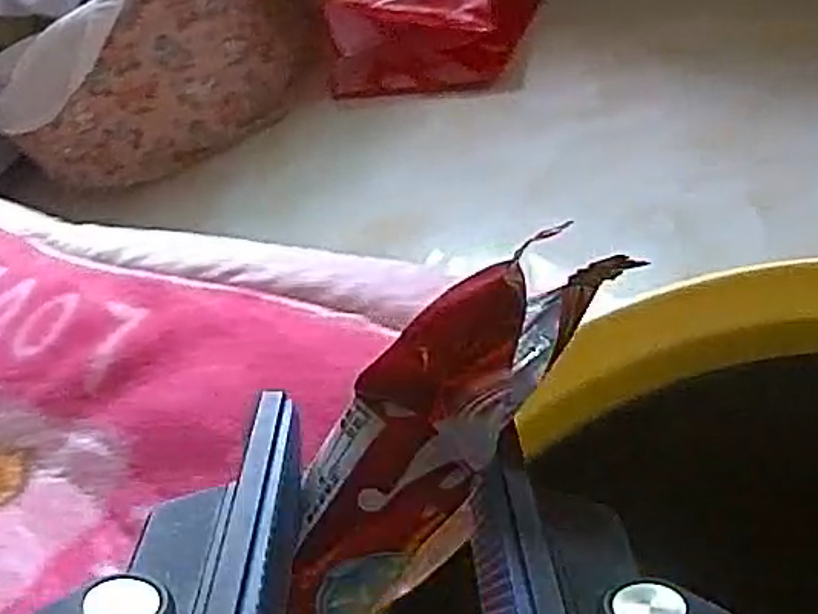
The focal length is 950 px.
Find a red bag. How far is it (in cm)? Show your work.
Position in the image: (436, 19)
Opposite edges: (325, 25), (539, 2)
Apparent size = sqrt((539 - 325)**2 + (25 - 2)**2) = 215 px
Physical size ~ 36.1 cm
Distance from the camera = focal length * physical size / apparent size = 950 * 36.1 / 215 = 159.5 cm
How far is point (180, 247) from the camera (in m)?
0.45
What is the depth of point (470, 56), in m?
1.45
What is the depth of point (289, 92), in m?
1.66
